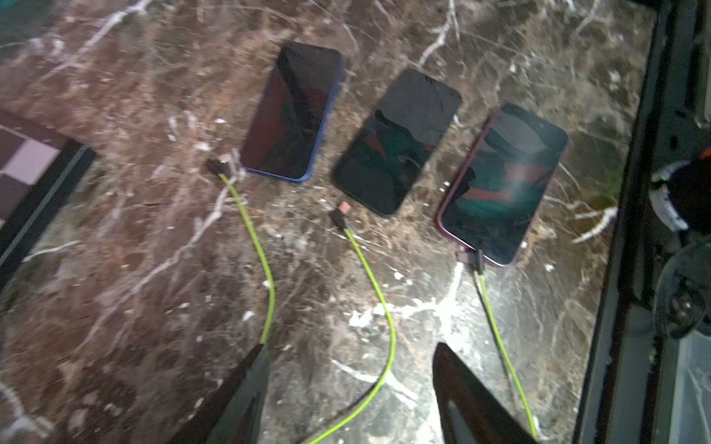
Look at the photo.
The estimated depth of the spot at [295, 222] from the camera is 22.7cm.
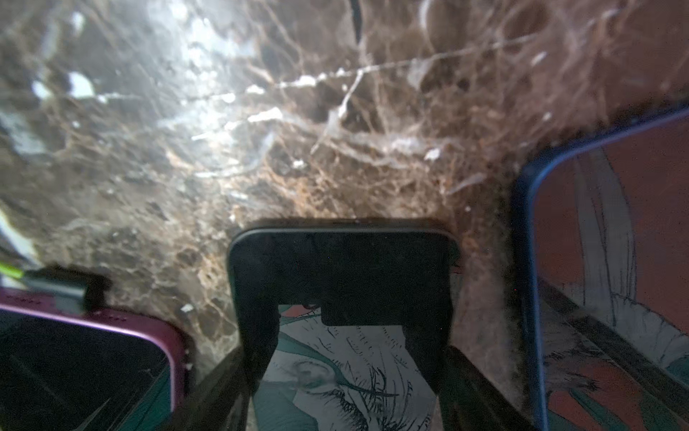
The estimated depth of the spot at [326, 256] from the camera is 7.2cm.
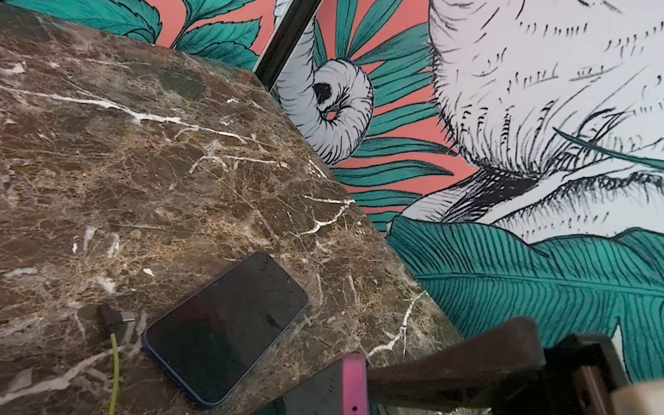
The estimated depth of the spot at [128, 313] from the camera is 26.5cm.
